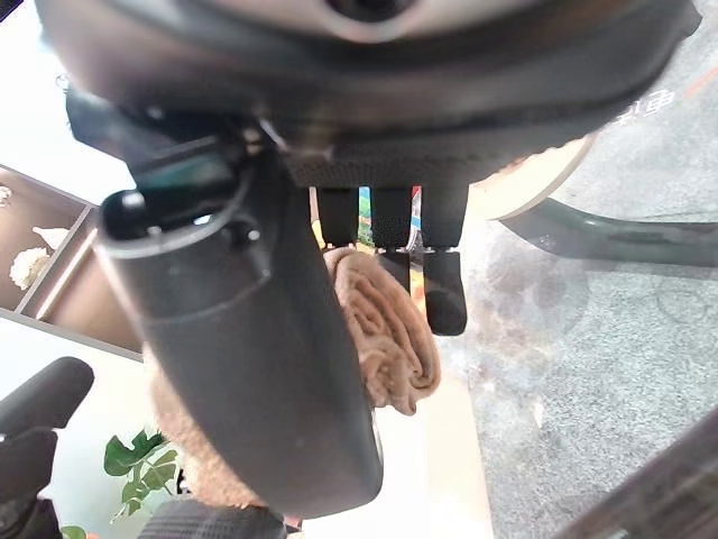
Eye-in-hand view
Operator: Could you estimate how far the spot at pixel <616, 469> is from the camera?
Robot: 477 millimetres
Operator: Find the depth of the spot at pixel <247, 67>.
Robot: 45 millimetres
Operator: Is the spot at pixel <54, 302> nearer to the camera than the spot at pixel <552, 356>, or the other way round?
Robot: The spot at pixel <552, 356>
